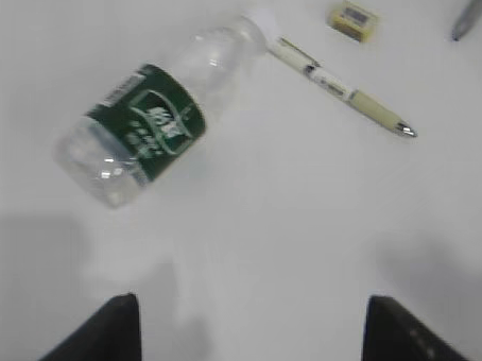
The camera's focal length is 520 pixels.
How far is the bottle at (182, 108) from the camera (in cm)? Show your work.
Real size ≈ 5.5 cm
Opposite edges: (143, 66), (204, 131)
Size in pixels = √((204 - 143)² + (131 - 66)²) = 89 px
Distance = focal length × real size / size in pixels = 520 × 5.5 / 89 = 32.1 cm
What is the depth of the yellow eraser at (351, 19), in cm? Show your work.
Real size ≈ 3.4 cm
Opposite edges: (333, 10), (373, 30)
Size in pixels = √((373 - 333)² + (30 - 10)²) = 45 px
Distance = focal length × real size / size in pixels = 520 × 3.4 / 45 = 39.3 cm
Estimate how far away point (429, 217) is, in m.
0.358
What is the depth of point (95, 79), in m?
0.383
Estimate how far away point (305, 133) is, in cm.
37.7
